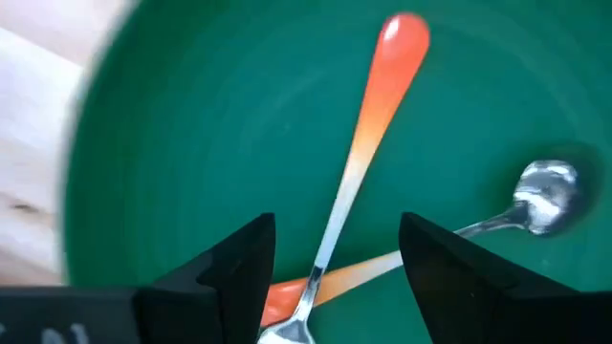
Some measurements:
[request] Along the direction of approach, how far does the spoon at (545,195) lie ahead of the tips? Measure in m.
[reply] 0.013 m
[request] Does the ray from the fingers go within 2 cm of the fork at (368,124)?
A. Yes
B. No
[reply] B.
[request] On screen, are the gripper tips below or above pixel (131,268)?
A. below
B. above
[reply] B.
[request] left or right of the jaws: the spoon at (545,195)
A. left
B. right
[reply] B.
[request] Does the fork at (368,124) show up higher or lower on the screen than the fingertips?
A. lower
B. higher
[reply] B.
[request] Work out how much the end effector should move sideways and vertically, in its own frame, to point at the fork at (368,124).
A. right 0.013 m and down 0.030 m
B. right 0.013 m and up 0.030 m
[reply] B.
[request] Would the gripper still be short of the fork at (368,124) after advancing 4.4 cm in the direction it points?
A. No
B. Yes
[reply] A.
